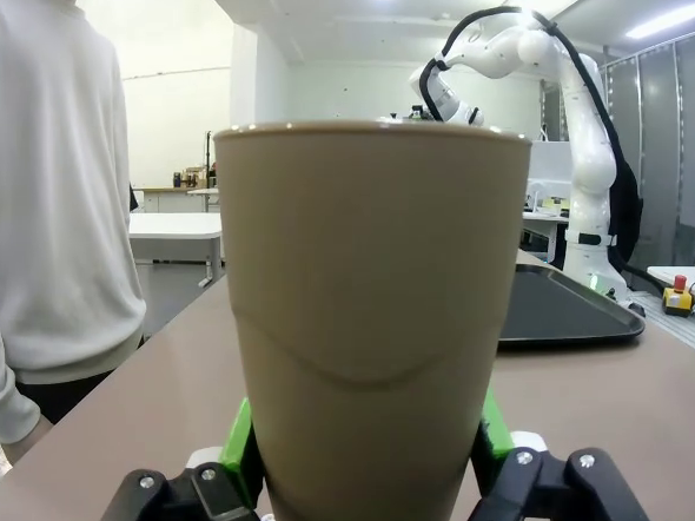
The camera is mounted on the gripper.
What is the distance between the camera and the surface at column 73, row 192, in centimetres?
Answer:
47.3 centimetres
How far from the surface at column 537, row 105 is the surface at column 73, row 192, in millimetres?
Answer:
6206 millimetres
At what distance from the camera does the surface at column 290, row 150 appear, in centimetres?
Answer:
6.4 centimetres
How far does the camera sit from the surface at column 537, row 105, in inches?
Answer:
213.3 inches
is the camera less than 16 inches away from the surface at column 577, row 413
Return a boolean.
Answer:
true
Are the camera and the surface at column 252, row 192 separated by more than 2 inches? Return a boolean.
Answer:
true
